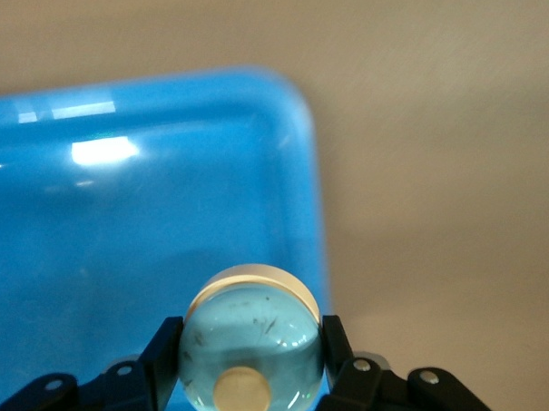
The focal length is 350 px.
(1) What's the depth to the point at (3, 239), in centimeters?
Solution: around 22.5 cm
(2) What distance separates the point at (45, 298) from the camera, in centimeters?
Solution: around 23.4 cm
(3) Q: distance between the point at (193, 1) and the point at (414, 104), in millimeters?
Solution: around 144 mm
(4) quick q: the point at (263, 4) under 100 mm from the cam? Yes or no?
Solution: no
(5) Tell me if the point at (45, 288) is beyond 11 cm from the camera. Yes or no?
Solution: yes
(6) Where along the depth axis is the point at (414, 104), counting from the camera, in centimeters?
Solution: around 21.2 cm
